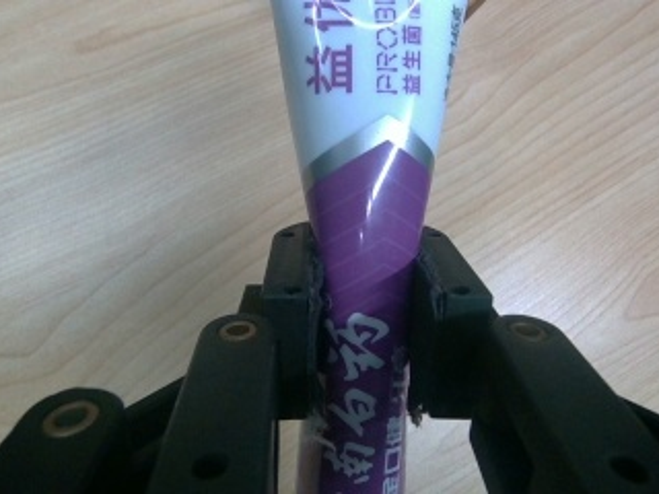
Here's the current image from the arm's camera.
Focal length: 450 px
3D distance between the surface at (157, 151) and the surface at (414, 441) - 16.5cm.
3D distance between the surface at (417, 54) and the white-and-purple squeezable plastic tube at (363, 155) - 1.7cm.
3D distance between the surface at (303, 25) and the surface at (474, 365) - 6.3cm.
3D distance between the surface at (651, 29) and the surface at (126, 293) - 29.5cm.
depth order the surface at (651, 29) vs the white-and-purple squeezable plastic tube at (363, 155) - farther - The surface at (651, 29).
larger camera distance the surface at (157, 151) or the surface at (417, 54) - The surface at (157, 151).
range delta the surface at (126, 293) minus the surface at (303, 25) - 11.0cm.
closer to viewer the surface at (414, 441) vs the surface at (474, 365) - The surface at (474, 365).
